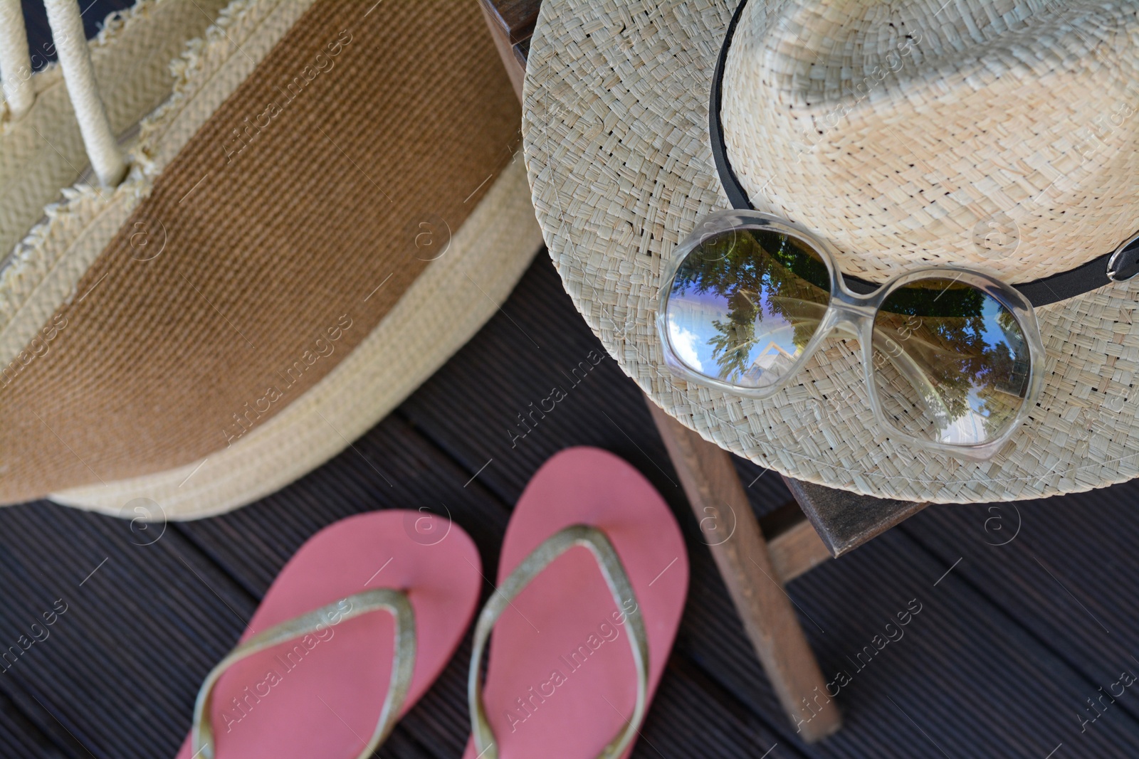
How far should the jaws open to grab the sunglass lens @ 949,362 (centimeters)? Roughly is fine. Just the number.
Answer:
6
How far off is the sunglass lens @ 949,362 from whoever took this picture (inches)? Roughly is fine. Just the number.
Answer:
16
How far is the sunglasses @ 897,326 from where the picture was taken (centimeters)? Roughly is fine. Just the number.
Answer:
39
